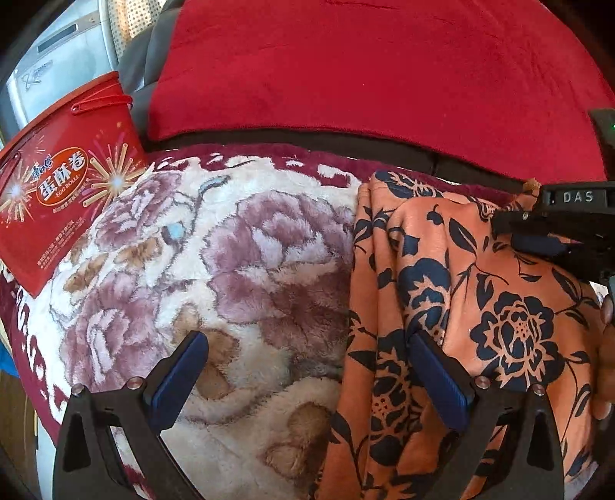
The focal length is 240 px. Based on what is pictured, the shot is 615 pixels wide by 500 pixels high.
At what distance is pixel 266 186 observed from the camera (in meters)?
0.217

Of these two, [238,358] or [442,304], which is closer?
[442,304]

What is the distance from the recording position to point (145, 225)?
0.206 metres

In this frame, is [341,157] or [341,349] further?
[341,157]

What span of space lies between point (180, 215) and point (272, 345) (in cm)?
15.7

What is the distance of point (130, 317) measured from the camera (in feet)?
0.479

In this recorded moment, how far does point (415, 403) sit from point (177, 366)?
0.116 m

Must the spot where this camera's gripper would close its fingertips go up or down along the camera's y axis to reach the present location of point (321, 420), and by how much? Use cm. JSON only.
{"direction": "down", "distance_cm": 6.6}

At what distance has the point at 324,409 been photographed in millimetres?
132

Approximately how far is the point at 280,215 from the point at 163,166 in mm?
241

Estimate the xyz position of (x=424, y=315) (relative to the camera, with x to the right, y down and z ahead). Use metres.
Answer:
(0.064, 0.028, 0.114)

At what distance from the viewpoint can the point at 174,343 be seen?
5.39 inches

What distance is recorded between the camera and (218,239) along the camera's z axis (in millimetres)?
182

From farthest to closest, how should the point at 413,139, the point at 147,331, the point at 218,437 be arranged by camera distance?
1. the point at 413,139
2. the point at 147,331
3. the point at 218,437

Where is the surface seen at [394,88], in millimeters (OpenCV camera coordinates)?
(118, -235, 234)

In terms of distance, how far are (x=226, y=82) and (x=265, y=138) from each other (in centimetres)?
13.2

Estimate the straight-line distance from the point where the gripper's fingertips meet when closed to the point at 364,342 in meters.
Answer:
0.037

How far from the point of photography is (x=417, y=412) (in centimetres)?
9.5

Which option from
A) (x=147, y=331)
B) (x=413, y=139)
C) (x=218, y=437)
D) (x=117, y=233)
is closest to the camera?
(x=218, y=437)

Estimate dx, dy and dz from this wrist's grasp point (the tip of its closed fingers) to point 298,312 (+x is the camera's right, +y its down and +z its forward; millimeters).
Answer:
(-6, 0, 32)

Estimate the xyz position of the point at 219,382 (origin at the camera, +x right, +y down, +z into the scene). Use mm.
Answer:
(-57, 78, 131)

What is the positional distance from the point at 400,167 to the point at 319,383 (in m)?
0.275

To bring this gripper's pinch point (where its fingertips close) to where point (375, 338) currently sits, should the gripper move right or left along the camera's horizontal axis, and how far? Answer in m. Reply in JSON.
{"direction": "right", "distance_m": 0.042}

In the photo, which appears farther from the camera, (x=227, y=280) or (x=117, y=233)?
(x=117, y=233)

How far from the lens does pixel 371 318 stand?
14.0 centimetres

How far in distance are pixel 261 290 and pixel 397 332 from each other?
0.096 meters

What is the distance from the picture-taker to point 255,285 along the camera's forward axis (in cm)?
16.4
